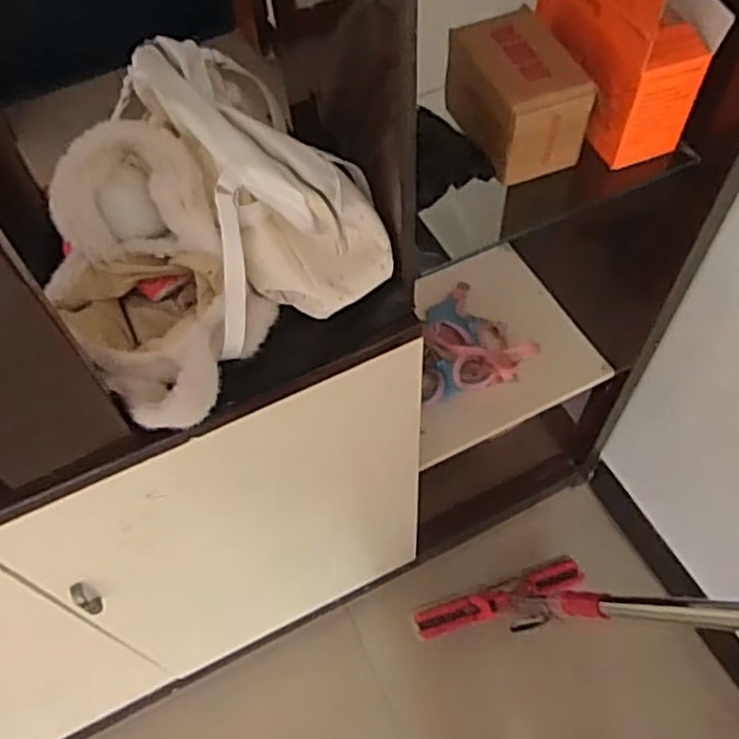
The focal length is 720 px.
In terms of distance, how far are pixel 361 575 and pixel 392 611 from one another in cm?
12.2

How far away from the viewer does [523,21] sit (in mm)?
823

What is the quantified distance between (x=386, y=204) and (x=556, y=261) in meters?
0.72

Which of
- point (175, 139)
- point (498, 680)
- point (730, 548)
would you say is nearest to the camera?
point (175, 139)

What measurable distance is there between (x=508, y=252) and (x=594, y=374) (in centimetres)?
29.0

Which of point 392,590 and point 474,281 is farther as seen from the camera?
point 392,590

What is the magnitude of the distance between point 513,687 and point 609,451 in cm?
49.4

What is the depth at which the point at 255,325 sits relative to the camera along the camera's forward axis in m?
0.74

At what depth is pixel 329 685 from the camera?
1489mm

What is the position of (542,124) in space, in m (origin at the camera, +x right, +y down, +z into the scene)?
(0.184, -0.260, 0.768)

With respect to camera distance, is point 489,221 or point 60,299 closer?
point 60,299

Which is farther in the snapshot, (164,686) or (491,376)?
(164,686)

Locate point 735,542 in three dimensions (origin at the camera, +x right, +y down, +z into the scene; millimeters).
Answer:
(608, 287, 1198)

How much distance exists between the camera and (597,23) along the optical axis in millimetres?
793

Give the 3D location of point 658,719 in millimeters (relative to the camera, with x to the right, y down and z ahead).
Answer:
(536, 650, 1339)

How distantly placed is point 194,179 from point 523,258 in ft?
2.75

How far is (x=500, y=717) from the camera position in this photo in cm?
136.3

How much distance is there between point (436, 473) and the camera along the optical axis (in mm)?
1493

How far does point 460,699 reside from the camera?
1.40 meters

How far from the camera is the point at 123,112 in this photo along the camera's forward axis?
0.76 meters

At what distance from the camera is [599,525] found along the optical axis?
151.7 cm

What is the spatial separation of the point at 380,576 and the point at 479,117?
94.3 cm

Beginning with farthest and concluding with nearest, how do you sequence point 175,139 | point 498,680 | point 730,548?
point 498,680
point 730,548
point 175,139
